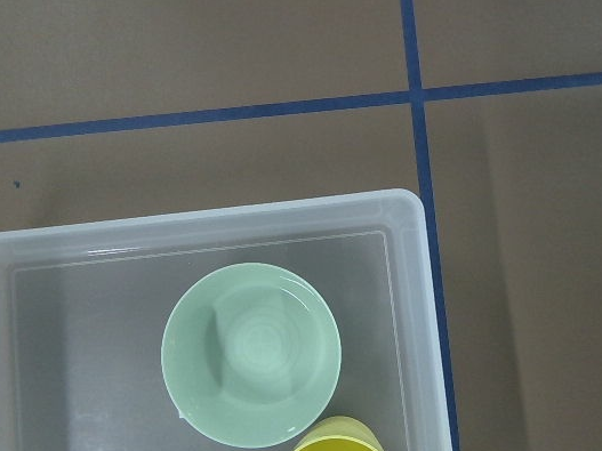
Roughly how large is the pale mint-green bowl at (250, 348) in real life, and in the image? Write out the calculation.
True size: about 12.1 cm
Edge pixels: (251, 263), (251, 447)
Size in pixels = 447 - 263 = 184 px
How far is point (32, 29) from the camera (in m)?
0.42
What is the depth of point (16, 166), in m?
0.41
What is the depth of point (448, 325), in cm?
38.9
